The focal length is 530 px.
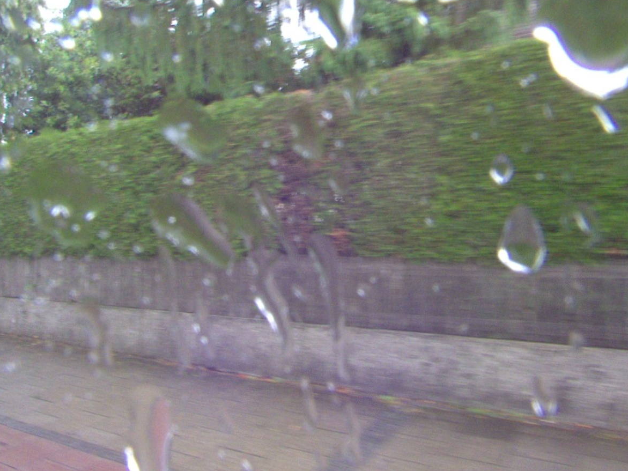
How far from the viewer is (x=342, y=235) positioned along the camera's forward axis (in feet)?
14.5

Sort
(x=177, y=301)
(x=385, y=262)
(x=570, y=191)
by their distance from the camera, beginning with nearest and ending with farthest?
(x=570, y=191) → (x=385, y=262) → (x=177, y=301)

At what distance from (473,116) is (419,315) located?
1.75 m

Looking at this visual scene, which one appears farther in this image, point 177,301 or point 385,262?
point 177,301

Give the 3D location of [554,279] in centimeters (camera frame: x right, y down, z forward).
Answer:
(168, 30, 371)

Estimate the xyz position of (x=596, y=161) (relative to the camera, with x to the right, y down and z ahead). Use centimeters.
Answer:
(187, -47, 353)

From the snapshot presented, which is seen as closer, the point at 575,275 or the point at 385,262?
the point at 575,275

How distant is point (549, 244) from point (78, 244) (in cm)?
515

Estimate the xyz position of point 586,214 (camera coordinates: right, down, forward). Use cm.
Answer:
(182, -13, 354)

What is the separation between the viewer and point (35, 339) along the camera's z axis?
6729mm

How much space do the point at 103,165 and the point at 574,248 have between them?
4909 mm

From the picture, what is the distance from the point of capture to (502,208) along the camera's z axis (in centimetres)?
380

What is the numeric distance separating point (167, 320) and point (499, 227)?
346 cm

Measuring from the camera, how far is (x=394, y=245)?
4.25 meters

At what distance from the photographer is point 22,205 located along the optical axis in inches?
265

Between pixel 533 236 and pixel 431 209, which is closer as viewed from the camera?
pixel 533 236

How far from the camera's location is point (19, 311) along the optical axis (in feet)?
22.7

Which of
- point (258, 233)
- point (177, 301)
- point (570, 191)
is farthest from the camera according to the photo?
point (177, 301)

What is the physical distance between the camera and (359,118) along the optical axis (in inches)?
172

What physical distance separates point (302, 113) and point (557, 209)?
2301mm

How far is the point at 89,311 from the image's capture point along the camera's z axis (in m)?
6.17

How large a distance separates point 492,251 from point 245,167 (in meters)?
2.29

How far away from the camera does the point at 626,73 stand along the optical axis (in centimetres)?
342
